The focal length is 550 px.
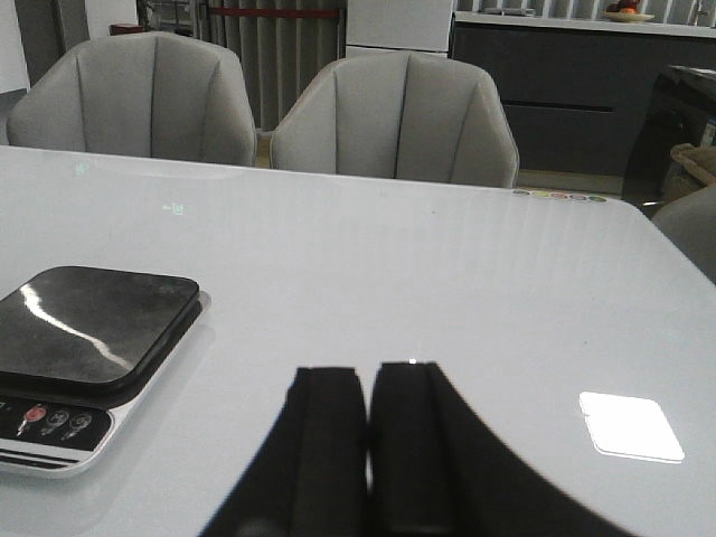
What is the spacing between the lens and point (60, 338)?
0.380 meters

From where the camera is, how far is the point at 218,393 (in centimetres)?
39.3

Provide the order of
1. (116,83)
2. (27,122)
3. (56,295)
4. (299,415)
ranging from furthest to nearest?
(116,83), (27,122), (56,295), (299,415)

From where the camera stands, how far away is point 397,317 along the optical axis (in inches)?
19.77

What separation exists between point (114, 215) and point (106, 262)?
0.447 feet

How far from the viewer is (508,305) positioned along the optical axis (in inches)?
20.95

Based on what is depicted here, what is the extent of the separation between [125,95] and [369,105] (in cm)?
52.0

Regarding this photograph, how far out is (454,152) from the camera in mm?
1107

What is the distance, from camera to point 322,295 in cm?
53.0

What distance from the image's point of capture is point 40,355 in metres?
0.363

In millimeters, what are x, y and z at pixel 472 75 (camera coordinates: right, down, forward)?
(236, -361, 1110)

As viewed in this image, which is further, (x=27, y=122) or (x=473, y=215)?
(x=27, y=122)

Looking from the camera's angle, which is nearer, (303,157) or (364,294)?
(364,294)

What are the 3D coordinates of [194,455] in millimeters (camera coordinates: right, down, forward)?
(-99, 123, 340)

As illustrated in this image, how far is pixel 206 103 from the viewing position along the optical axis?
3.745 feet

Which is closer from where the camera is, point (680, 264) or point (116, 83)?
point (680, 264)

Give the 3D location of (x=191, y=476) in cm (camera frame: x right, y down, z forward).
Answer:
(-9.6, 13.0, 32.6)

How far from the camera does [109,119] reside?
3.863 feet

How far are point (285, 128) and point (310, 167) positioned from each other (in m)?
0.091

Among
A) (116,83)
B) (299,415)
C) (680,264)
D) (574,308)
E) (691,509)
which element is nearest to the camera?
(299,415)

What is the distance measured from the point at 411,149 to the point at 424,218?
0.457 m

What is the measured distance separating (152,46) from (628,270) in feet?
3.411

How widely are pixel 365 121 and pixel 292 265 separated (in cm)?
64.4
